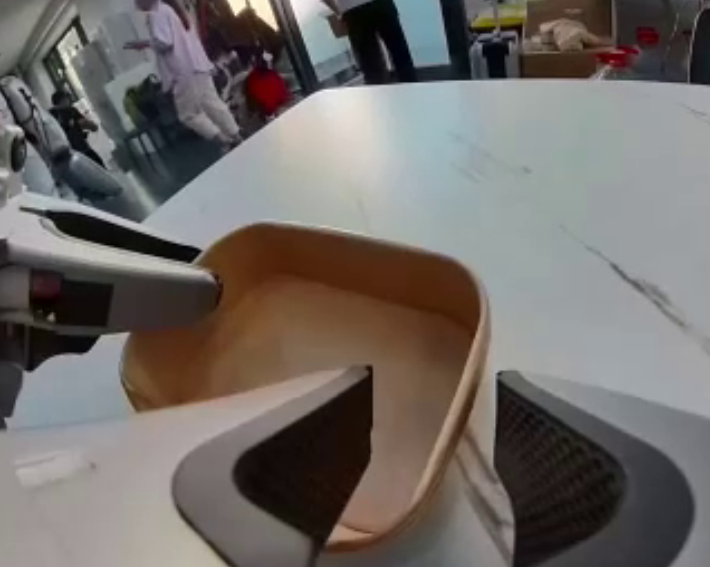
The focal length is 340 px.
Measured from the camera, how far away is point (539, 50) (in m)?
1.115

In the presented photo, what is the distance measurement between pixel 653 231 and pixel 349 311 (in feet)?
0.600

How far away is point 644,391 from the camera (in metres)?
0.109

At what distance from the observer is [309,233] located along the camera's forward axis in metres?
0.177

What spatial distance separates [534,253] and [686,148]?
0.173 meters

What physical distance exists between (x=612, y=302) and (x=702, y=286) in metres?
0.051

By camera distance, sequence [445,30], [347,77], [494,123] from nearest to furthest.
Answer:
[494,123], [445,30], [347,77]

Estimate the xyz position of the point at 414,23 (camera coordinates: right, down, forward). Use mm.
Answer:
(363, -1935, 2031)

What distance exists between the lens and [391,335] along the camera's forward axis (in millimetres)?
171

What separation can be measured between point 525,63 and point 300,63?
7.223 ft

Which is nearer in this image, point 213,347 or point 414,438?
point 414,438

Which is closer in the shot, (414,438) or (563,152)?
(414,438)

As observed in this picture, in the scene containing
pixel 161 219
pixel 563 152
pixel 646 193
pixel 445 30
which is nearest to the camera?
pixel 646 193

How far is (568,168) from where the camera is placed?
0.203 meters

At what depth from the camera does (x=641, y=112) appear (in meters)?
0.210

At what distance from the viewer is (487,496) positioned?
11.9cm

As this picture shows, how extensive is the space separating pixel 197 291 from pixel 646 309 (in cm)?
22.0

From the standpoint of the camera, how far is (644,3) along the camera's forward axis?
0.819m

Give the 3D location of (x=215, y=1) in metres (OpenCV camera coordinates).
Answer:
(-1.267, -2.156, 2.129)

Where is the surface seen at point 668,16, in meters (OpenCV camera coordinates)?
(1.427, -1.207, 0.809)

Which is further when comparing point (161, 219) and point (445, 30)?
point (445, 30)

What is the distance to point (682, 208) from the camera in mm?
144

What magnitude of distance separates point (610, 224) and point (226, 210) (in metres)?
0.330
